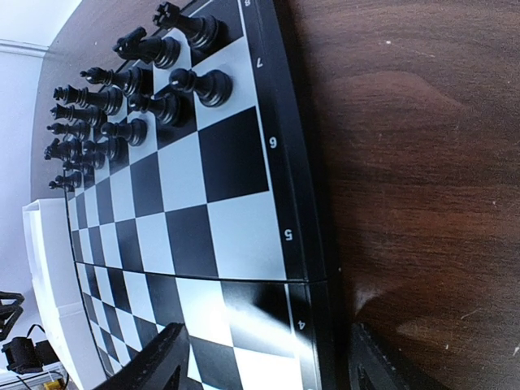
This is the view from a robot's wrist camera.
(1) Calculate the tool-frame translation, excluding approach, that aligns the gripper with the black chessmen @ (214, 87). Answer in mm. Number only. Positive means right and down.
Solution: -21, -84
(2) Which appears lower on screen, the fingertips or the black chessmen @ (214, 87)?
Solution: the fingertips
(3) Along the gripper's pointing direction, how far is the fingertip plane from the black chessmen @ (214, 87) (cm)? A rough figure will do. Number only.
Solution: 5
